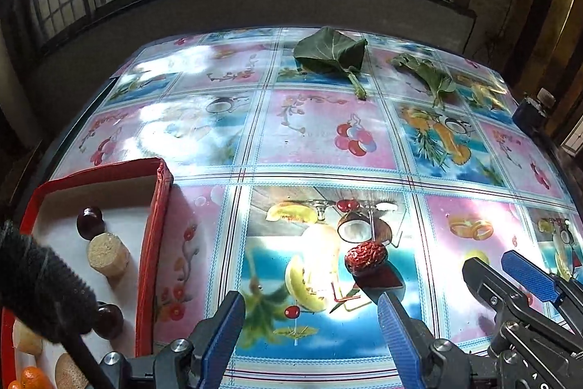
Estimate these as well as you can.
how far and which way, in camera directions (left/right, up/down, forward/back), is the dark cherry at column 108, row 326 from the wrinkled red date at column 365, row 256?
Left: 6.5 inches, down: 1.8 inches and back: 1.5 inches

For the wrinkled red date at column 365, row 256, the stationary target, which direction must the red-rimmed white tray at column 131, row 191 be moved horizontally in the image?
Right

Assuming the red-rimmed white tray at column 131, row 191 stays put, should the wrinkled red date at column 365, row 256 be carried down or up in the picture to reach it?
Up

